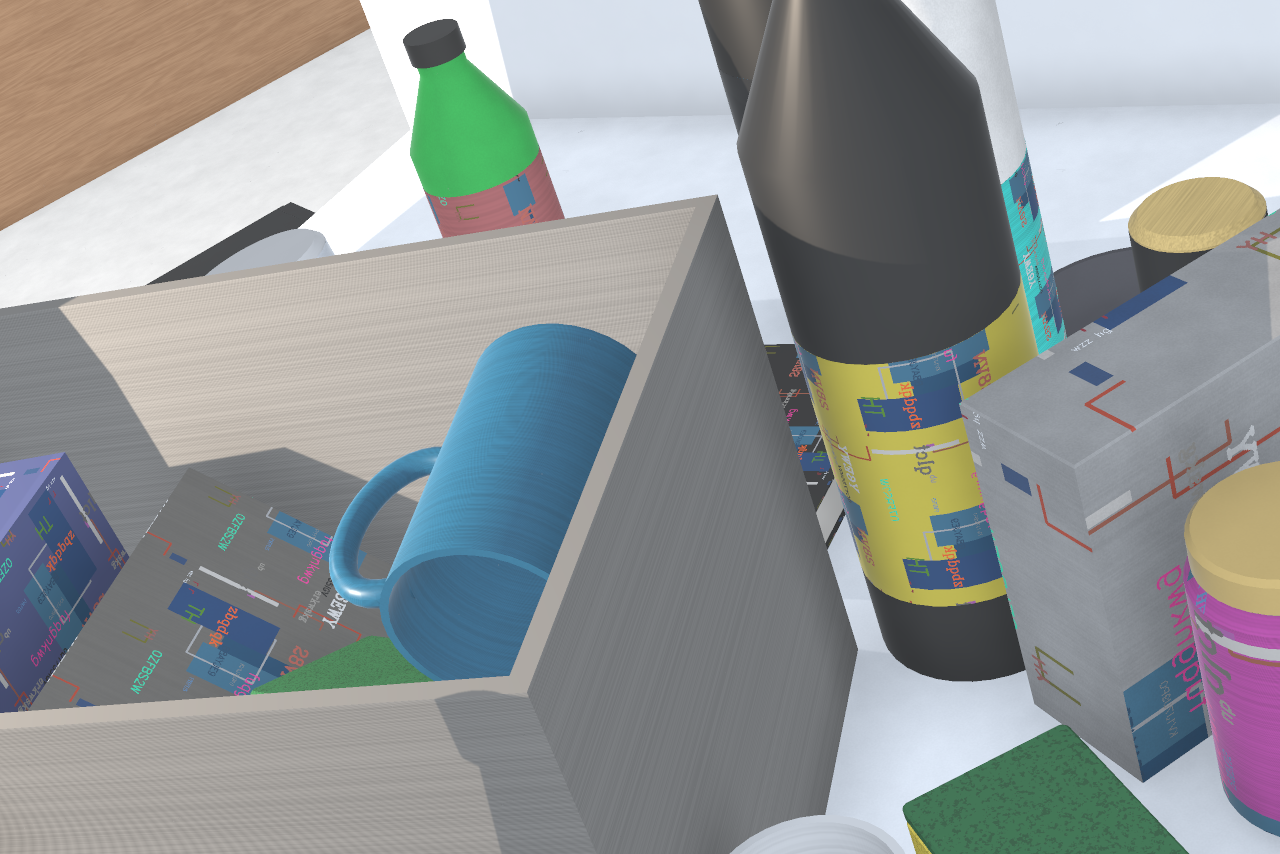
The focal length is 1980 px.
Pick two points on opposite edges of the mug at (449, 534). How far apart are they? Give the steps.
Actual size: about 12.6 cm
Opposite edges: (402, 654), (533, 325)
Size in the image = sqrt((533 - 402)^2 + (654 - 325)^2) = 354 px
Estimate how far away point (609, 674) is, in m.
0.56
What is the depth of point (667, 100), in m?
1.32
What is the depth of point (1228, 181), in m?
0.78
